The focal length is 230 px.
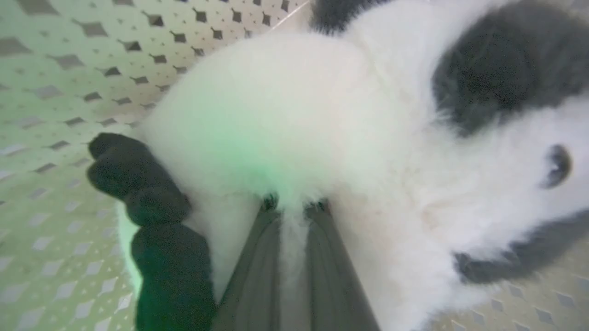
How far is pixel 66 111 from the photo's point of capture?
0.299ft

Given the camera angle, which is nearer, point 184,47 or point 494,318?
point 184,47

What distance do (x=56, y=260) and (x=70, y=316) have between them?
0.91 inches

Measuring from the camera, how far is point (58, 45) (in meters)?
0.07

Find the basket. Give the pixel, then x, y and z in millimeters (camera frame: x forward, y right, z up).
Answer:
(55, 69), at (76, -85, 33)

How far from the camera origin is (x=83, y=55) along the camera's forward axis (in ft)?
0.27

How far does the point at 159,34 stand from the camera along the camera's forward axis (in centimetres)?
9.8

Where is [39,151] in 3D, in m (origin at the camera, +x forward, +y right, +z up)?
(0.087, -0.103, 0.004)

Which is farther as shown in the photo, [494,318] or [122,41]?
[494,318]

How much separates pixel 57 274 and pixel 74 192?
0.04 metres

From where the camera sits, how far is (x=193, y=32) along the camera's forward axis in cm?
11.0

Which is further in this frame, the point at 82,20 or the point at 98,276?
the point at 98,276

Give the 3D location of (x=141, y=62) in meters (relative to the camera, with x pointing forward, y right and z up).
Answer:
(0.103, -0.071, 0.045)

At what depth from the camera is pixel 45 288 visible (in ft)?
0.27

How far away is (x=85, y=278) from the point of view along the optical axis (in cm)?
9.5

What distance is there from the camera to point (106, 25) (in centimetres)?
7.9

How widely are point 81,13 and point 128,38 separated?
0.02m

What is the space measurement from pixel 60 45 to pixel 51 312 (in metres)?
0.10
